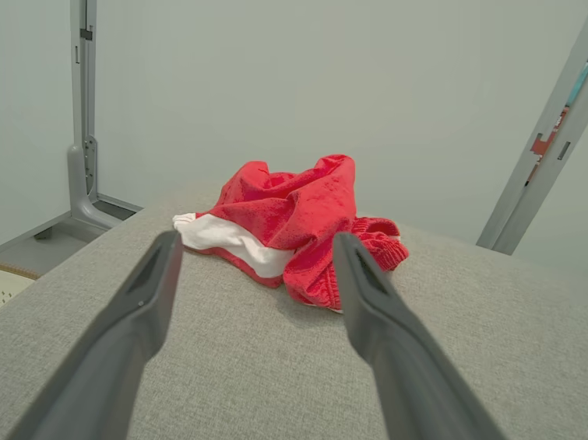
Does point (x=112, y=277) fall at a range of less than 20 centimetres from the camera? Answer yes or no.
no
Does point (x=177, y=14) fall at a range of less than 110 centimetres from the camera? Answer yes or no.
yes
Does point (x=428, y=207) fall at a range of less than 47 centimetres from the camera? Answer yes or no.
no
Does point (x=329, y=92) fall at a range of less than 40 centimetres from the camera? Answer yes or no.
no
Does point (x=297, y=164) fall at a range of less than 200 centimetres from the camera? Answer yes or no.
yes
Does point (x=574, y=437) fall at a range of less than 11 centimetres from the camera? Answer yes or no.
no
